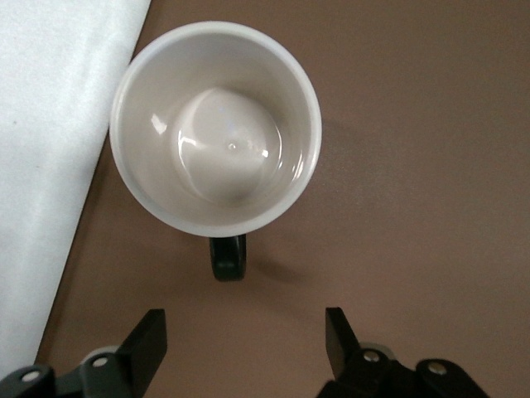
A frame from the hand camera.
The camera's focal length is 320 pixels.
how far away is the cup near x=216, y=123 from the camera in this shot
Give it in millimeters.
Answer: 225 mm
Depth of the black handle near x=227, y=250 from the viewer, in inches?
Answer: 7.1 in
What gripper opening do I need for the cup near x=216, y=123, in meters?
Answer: 0.096 m
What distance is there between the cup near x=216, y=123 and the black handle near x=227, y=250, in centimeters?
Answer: 9.4 cm
